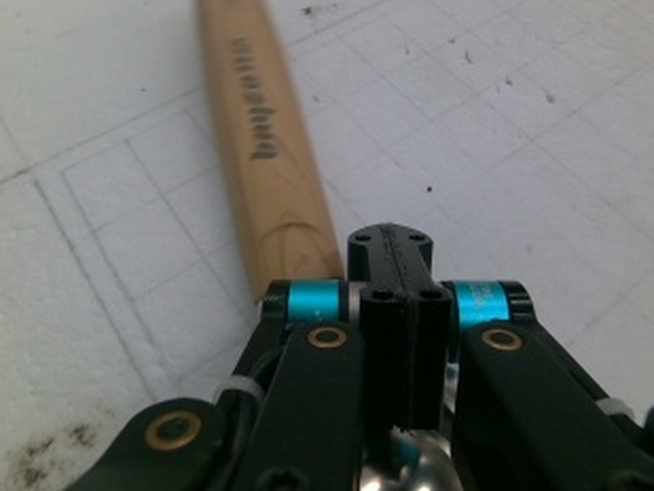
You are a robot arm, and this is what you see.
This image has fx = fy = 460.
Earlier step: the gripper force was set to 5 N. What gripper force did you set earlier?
5 N

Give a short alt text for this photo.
Black robot gripper beside a wooden handle on a white surface

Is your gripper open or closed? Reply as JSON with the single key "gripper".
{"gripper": "closed"}

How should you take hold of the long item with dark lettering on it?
Grip it firmly across its narrow width.

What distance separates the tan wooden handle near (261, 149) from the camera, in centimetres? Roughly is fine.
12 cm.

